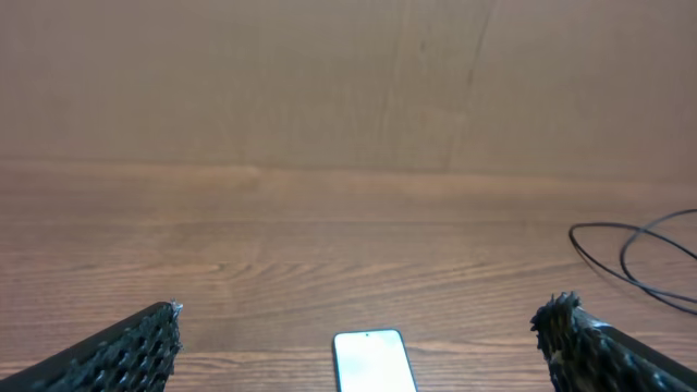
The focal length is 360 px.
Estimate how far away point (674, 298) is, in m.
0.49
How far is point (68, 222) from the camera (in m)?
0.48
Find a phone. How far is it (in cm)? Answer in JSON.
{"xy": [371, 359], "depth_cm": 36.5}
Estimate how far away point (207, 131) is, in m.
0.61
